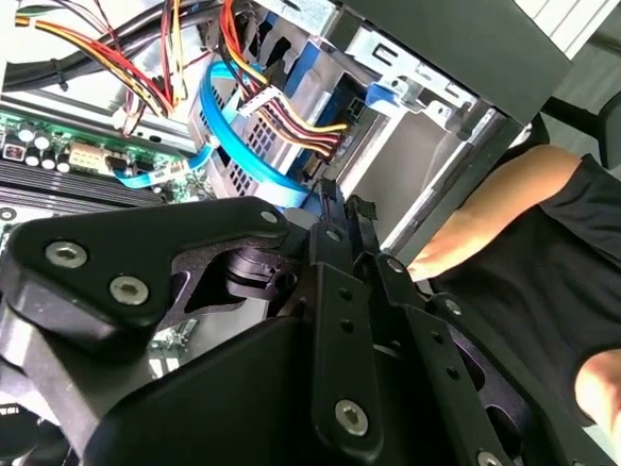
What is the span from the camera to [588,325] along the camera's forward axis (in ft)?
2.11

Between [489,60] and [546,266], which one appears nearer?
[489,60]

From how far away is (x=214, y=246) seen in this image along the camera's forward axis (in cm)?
9.3

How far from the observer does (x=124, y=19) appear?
10.40 inches

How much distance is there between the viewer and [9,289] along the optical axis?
0.07 metres

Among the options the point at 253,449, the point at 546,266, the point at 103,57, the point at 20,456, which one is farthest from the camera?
the point at 546,266

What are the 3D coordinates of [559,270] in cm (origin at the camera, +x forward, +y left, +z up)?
(69.2, -41.3, -6.3)

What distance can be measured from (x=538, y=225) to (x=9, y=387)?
802 mm

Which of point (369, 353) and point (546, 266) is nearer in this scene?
point (369, 353)

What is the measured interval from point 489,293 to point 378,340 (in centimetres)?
73.8

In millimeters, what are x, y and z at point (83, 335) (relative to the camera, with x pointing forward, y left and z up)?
(65, 36, -16)

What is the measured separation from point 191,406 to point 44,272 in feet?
0.10

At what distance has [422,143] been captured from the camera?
10.46 inches

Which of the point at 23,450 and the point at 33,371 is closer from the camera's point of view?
the point at 33,371

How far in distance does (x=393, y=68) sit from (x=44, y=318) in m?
0.16

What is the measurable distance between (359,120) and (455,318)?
120 mm

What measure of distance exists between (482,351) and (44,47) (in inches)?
11.70

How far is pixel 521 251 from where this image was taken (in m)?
0.74

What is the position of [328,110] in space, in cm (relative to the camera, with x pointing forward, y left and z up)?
(20.2, -0.8, 5.9)

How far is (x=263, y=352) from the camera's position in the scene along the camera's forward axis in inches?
3.04

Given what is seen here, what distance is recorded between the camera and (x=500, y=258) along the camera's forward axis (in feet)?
2.52

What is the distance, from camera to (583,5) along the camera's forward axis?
0.43 metres

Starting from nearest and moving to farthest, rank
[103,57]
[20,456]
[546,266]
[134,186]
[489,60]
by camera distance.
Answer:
[489,60] < [103,57] < [134,186] < [20,456] < [546,266]
